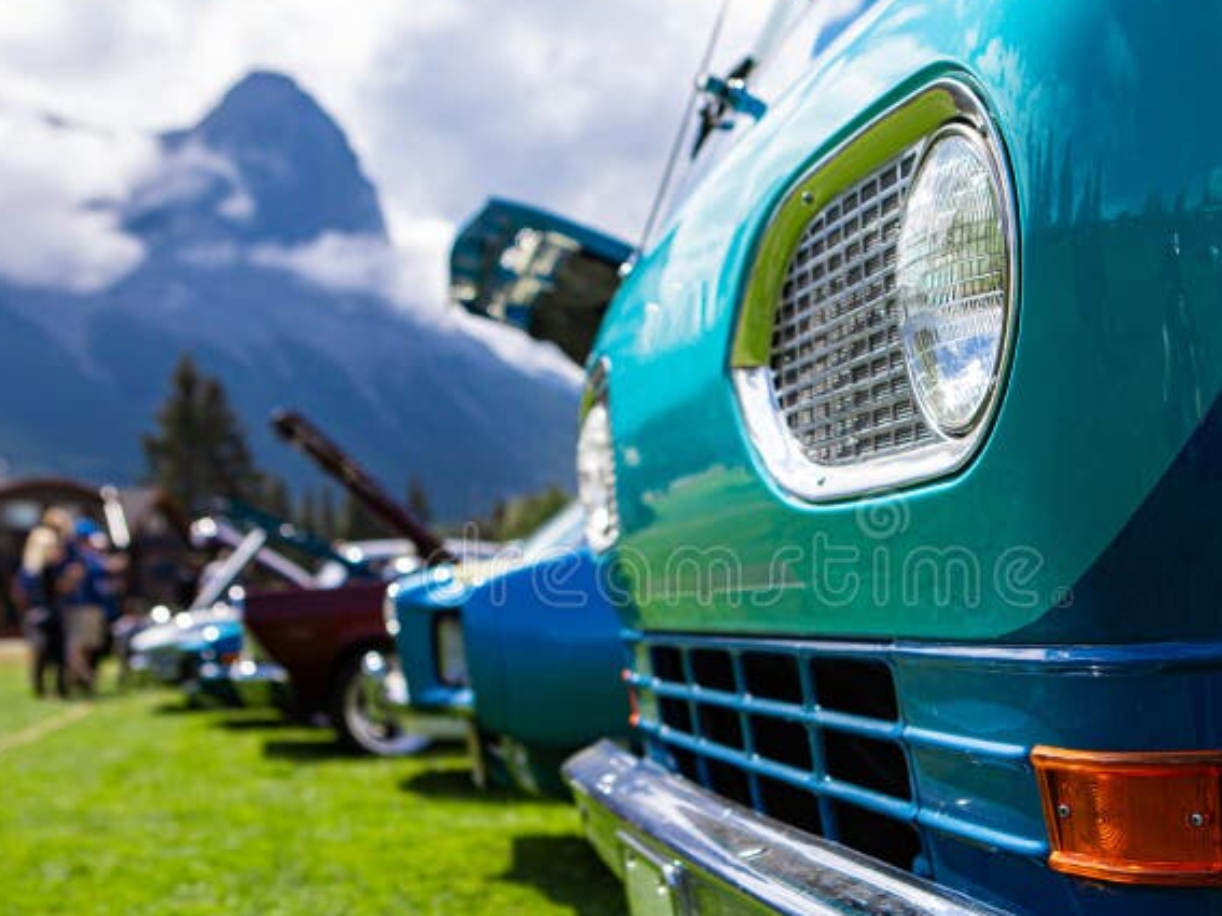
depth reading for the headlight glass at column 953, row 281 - 853 millimeters
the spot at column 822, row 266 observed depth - 996 millimeters
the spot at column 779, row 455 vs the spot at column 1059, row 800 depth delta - 231 millimeters
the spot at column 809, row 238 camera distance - 1009 millimeters
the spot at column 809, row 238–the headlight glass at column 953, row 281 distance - 180 millimeters
